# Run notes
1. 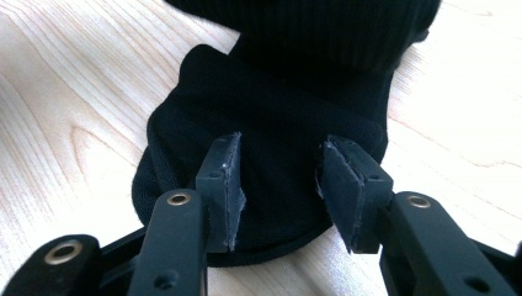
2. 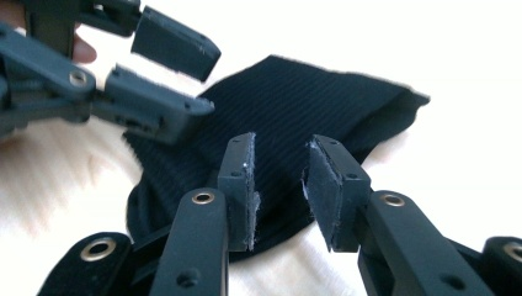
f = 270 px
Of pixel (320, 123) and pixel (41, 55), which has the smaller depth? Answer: Pixel (41, 55)
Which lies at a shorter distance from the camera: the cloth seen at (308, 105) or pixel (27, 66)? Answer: Pixel (27, 66)
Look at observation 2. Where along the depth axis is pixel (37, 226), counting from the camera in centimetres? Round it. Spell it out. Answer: Fourteen centimetres
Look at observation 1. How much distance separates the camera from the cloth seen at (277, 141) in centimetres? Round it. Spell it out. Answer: Eleven centimetres
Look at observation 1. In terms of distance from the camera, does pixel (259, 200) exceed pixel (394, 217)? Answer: Yes
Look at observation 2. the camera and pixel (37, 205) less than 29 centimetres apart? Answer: Yes
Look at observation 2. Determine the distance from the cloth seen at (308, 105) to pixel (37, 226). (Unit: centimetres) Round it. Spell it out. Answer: Sixteen centimetres
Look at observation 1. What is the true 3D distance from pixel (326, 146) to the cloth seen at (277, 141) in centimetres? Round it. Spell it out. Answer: Two centimetres
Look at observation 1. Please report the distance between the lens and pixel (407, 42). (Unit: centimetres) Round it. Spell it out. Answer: Seven centimetres
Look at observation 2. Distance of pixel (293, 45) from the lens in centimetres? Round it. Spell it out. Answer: Twenty-one centimetres
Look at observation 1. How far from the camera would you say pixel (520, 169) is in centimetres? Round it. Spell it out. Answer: Twelve centimetres
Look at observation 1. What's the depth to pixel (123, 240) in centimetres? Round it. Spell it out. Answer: Six centimetres
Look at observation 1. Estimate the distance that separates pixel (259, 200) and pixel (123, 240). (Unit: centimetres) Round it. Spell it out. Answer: Five centimetres
